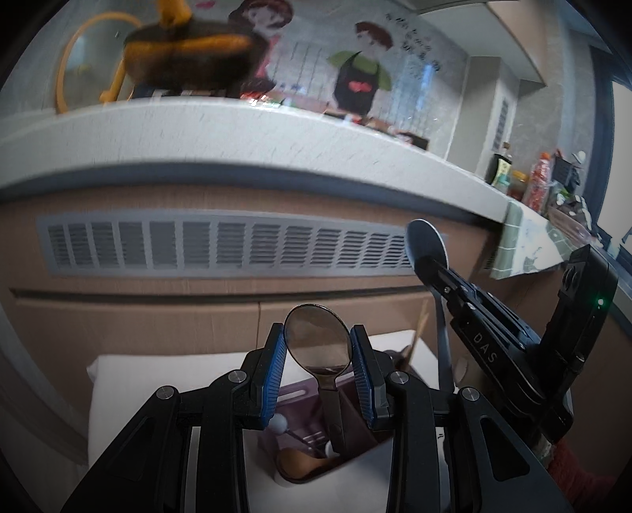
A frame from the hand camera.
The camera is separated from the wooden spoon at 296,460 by 151 mm.
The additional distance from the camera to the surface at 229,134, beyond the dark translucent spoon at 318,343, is 55 mm.
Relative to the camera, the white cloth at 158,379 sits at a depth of 259 mm.
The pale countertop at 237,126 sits 167 mm from the camera.
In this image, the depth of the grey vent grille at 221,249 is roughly 248 mm.
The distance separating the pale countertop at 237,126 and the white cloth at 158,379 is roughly 326 mm.
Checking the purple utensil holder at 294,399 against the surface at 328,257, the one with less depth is the purple utensil holder at 294,399.
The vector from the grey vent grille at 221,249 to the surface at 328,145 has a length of 152 mm.
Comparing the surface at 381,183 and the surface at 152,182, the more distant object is the surface at 381,183.
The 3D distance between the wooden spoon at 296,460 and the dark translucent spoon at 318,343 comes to 127 mm.
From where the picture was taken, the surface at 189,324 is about 287 mm away.
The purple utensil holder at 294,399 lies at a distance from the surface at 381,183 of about 234 mm.
